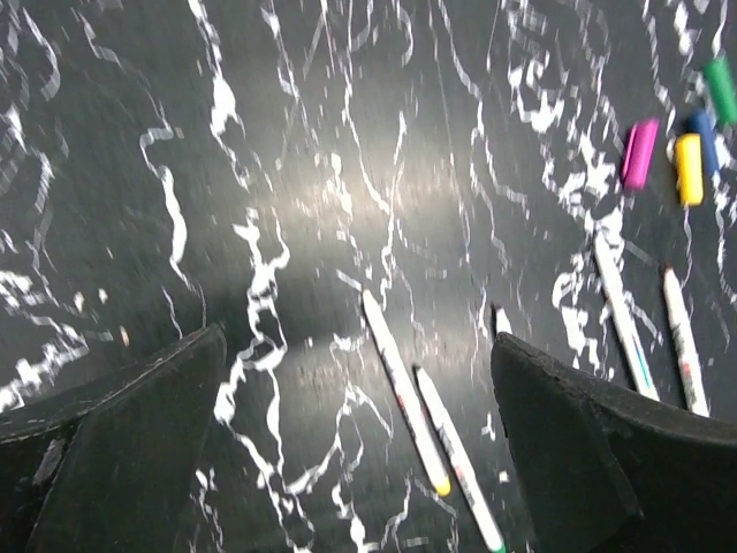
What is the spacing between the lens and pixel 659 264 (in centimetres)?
29.8

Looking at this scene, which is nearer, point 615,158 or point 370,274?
point 370,274

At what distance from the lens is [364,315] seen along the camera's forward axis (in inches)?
10.28

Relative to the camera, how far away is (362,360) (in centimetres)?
26.2

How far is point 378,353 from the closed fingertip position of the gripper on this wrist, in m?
0.117

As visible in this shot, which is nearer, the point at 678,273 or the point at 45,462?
the point at 45,462

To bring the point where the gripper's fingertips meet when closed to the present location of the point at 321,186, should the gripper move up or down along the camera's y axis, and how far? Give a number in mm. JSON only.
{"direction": "up", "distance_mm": 71}

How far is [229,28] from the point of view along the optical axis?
0.241m

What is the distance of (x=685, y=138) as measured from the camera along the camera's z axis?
0.946 ft

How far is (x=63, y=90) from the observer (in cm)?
22.7

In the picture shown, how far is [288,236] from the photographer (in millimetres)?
251

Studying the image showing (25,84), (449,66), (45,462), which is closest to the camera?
(45,462)

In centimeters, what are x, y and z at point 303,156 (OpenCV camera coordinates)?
(-3.2, -6.8, 25.1)

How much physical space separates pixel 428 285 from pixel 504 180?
0.261 ft

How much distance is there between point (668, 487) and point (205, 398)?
0.365ft

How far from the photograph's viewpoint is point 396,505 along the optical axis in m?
0.269

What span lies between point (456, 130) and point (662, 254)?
0.164 meters

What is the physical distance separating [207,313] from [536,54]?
0.815ft

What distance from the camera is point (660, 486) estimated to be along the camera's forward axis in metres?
0.062

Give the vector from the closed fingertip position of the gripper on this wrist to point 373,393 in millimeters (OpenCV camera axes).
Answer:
(9, 48, 115)

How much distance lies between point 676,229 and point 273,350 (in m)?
0.274

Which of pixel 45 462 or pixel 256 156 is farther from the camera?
pixel 256 156

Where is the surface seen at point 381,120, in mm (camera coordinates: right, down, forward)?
(12, -91, 258)

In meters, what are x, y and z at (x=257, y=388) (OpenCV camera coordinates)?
(-0.057, 0.061, 0.251)

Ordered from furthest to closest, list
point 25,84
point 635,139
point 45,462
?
point 635,139
point 25,84
point 45,462

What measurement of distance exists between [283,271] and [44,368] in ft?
0.433

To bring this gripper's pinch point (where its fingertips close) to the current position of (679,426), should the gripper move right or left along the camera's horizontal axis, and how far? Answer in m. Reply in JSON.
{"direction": "right", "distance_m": 0.051}
